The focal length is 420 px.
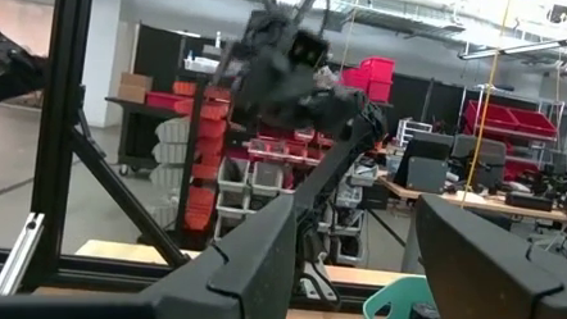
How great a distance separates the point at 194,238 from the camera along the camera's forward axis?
2.549 metres

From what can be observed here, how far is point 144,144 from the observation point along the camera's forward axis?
360.6 cm

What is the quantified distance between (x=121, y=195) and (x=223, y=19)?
4.254 meters

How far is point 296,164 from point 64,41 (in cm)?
163.4

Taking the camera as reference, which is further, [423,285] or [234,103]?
[423,285]

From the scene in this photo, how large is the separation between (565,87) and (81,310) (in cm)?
567.0

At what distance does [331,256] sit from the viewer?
227.6 centimetres

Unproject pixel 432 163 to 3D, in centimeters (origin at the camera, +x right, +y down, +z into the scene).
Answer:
(83.7, 2.1, 225.7)

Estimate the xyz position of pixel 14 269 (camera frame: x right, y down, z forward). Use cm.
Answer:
(-34.4, 14.1, 56.3)

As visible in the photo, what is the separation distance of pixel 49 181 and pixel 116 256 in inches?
7.93

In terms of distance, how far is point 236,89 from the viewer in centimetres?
43.8

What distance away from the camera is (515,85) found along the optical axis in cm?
474.8

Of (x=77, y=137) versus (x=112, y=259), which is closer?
(x=77, y=137)

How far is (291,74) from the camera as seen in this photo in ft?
1.598

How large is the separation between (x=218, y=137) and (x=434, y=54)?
3253mm

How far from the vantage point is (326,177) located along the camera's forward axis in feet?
2.343

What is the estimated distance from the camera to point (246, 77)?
434 mm

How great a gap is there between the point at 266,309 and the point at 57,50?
1.971 ft

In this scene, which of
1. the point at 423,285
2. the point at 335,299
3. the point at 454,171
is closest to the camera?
the point at 423,285

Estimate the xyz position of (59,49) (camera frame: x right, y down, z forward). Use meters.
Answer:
(-0.297, -0.148, 0.566)

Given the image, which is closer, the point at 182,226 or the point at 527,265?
the point at 527,265

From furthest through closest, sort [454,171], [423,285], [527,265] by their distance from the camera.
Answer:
[454,171] → [423,285] → [527,265]

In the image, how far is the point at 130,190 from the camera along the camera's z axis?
0.626 meters
